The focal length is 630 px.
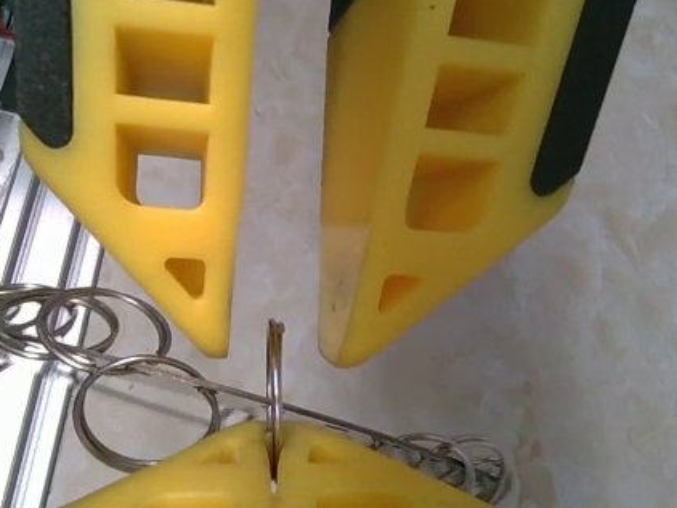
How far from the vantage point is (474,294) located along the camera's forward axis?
428mm

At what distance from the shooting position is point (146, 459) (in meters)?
0.332

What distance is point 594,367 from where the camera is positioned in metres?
0.440

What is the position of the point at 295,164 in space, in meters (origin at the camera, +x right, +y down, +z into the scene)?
(-0.029, -0.059, 0.413)

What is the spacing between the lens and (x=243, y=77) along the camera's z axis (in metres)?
0.071

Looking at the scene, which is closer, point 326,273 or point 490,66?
point 490,66

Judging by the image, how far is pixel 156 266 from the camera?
78mm

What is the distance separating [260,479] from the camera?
0.074 metres

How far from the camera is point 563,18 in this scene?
0.076 m

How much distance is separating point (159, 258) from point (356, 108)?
38mm

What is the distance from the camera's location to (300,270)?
0.392 meters

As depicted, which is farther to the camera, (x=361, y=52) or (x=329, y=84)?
(x=329, y=84)

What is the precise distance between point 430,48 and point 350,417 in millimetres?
323

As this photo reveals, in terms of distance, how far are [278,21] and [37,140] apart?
1.330ft

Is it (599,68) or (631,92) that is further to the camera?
(631,92)

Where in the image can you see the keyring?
(275, 380)

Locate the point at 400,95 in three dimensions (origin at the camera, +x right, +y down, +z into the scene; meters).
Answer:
(0.007, -0.019, 0.076)

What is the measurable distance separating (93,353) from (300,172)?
0.172 meters
